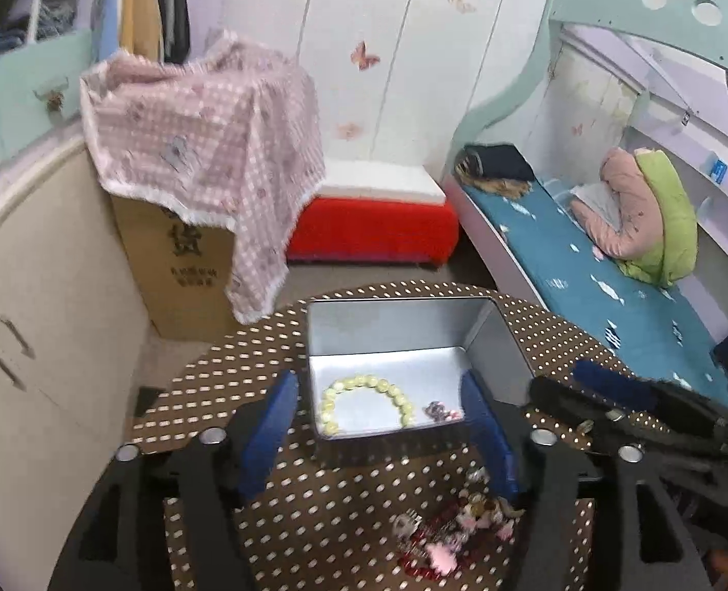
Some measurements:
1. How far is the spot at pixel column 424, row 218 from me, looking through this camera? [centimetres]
Looks like 127 cm.
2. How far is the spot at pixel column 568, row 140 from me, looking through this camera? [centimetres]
Looks like 136 cm.
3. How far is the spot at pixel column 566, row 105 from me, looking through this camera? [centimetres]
Looks like 121 cm.
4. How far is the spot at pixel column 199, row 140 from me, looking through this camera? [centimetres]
Looks like 54 cm.
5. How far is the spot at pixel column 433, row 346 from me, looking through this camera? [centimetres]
Looks like 27 cm.
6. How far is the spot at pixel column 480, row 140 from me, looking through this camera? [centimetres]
Looks like 137 cm.
